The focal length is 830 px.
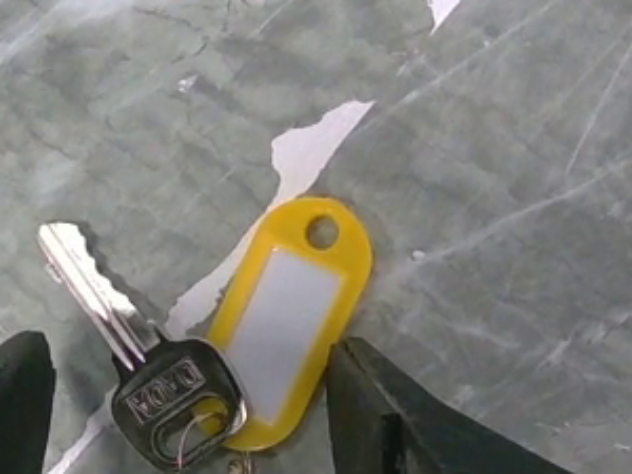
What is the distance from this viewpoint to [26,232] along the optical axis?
155mm

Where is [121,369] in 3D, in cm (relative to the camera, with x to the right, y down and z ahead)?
(-3.7, 2.5, 15.3)

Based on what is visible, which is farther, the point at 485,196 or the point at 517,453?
the point at 485,196

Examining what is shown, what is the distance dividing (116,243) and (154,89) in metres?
0.03

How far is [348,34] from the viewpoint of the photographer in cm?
15.6

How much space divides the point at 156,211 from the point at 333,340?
4.1 cm

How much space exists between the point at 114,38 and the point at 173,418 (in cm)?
7.3

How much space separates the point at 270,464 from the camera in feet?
0.51

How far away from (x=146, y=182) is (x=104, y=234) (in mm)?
13

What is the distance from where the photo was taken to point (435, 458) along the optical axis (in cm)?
8.8

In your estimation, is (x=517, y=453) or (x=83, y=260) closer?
(x=517, y=453)

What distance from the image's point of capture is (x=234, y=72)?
15.6 centimetres

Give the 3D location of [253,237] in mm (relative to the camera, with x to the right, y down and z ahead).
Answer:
(-12, 0, 153)

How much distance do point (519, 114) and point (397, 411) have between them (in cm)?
7.3

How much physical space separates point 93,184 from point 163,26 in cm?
3.3

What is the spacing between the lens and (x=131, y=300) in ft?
0.51

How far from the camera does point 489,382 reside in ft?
0.51

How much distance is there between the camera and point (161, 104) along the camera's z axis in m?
0.16

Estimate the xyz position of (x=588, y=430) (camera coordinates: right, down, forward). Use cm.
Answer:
(4.8, 3.5, 15.4)

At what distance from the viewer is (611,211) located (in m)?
0.15

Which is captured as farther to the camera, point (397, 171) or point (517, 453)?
point (397, 171)
